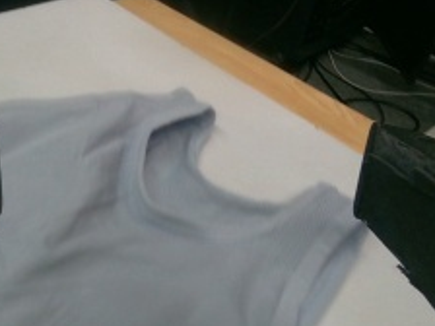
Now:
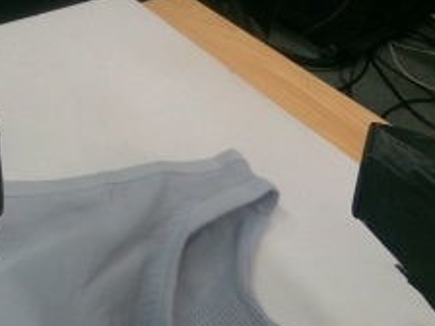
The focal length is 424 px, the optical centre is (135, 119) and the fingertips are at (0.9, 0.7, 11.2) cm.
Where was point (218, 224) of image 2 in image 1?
[172, 136]
